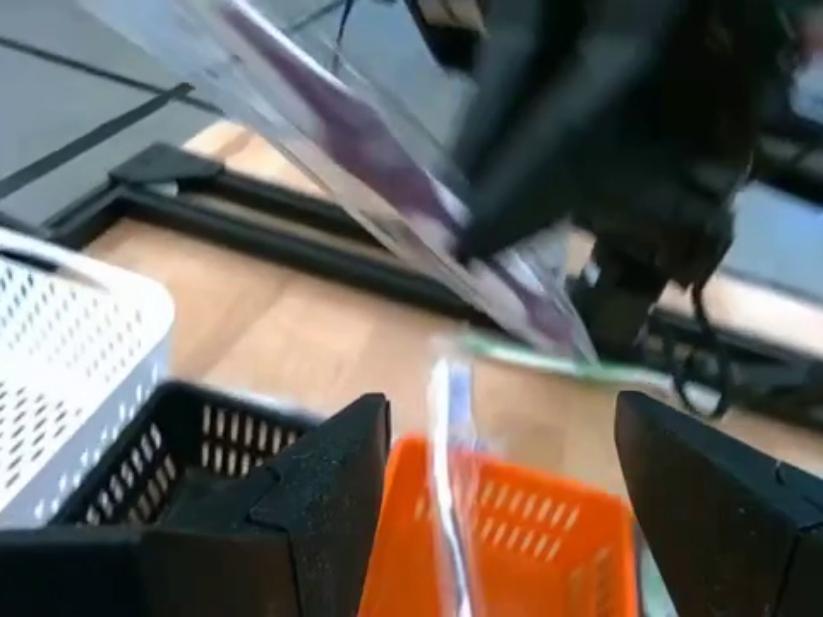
Getting the TCP in line with the orange basket at (547,525) takes 3.8 centimeters to the right and 13.1 centimeters down.
The forward offset of the orange basket at (547,525) from the gripper's fingertips along the gripper's pointing direction is 11.9 centimeters.
